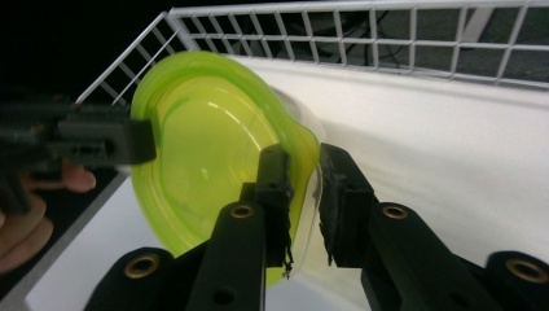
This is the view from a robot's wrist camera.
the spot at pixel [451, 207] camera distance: 145 millimeters.
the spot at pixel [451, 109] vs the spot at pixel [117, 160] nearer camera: The spot at pixel [117, 160].
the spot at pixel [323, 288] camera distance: 317 millimeters.
